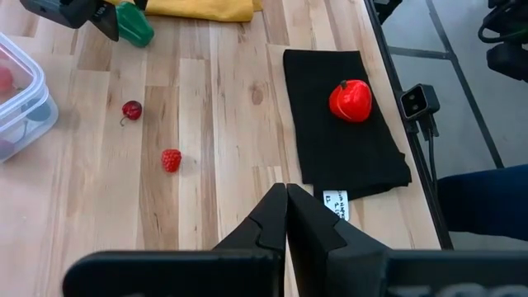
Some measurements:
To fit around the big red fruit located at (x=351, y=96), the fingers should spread 59 millimetres.
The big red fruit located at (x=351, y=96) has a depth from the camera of 374 millimetres.
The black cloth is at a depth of 379 millimetres.
